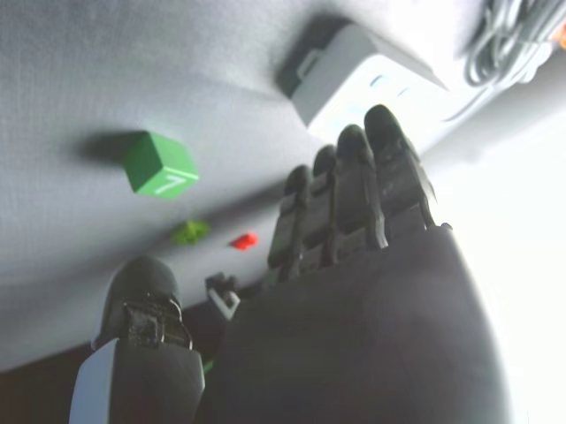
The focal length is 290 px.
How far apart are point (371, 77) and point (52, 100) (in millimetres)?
177

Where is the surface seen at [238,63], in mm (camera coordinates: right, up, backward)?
(-36, 92, -168)

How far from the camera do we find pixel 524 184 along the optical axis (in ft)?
1.71

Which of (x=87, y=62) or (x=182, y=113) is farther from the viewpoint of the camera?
(x=182, y=113)

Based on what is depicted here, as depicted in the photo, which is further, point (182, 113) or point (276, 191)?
point (276, 191)

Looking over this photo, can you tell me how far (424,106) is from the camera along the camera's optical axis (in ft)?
0.86

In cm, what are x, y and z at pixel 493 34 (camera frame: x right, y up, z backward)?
(16.7, 15.9, -24.2)

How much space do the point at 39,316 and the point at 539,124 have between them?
2.547ft

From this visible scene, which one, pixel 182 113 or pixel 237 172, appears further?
pixel 237 172

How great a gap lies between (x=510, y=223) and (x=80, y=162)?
675 mm

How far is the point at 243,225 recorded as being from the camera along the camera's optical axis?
0.41 metres

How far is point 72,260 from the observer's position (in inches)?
10.75

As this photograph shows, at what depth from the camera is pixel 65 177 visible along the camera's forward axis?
0.593 ft

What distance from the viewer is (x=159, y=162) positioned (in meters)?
0.17

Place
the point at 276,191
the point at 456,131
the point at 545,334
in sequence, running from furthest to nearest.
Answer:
the point at 545,334
the point at 456,131
the point at 276,191

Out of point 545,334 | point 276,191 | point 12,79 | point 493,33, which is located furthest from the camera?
point 545,334

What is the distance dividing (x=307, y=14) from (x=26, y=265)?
0.30 metres

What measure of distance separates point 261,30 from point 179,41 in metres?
0.04

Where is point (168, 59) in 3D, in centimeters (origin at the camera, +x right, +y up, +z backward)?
(-6.7, 8.2, -14.6)

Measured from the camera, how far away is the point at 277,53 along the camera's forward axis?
17.5 centimetres

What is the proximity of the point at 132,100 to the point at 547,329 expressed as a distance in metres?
0.81

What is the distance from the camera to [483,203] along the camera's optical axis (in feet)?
1.88

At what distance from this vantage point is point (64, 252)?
0.25 m
